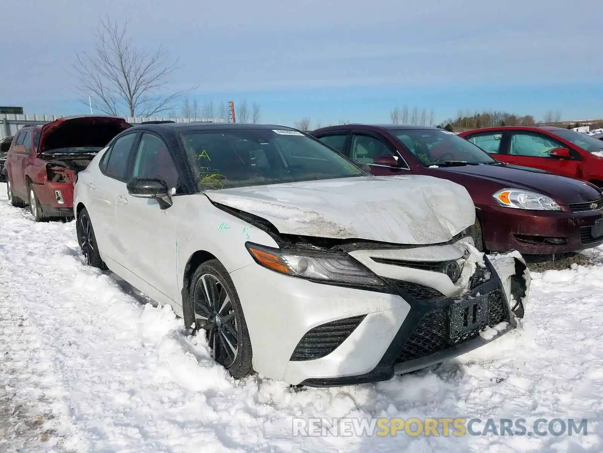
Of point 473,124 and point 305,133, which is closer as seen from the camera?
point 305,133

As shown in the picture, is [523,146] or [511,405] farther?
[523,146]

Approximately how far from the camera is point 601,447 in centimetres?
226

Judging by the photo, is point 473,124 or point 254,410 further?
point 473,124

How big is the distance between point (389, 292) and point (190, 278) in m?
1.38

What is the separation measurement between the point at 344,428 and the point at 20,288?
3684 millimetres

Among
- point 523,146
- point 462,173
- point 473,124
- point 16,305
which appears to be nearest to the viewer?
point 16,305

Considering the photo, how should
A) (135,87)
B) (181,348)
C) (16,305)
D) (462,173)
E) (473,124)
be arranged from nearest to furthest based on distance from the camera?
(181,348) < (16,305) < (462,173) < (135,87) < (473,124)

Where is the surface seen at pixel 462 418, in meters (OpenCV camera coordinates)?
(0.84, 0.99, 2.51)

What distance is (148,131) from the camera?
4.05m

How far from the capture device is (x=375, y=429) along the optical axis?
2.43 m

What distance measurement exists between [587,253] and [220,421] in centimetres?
480

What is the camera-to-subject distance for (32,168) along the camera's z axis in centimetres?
805

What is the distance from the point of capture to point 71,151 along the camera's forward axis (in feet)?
27.0

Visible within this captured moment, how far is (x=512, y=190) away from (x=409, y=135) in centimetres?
173

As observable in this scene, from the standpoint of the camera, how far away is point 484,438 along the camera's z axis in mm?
2342

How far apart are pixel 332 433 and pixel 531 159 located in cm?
663

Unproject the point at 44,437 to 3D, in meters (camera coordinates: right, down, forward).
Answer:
(-1.29, 1.05, 2.42)

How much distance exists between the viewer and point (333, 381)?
2.41m

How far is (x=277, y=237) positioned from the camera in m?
2.60

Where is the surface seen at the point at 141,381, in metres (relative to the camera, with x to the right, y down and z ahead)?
(-0.95, 0.93, 2.89)

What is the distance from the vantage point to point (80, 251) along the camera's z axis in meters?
6.09

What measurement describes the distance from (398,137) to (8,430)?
4.96 metres
